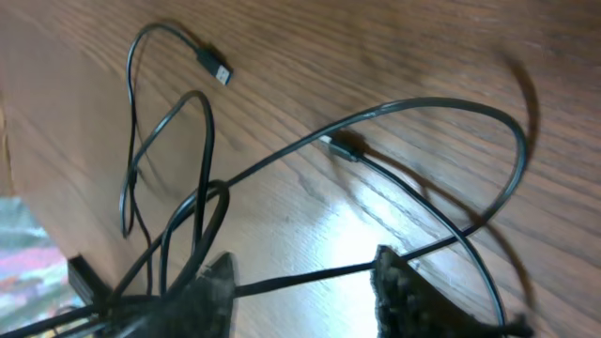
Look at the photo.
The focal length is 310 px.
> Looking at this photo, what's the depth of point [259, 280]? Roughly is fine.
about 30 cm
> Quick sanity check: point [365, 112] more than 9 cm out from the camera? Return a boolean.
true
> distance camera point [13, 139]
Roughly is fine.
about 67 cm
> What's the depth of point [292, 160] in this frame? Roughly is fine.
about 25 cm
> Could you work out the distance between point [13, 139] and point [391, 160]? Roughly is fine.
about 84 cm
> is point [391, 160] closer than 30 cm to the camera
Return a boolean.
true
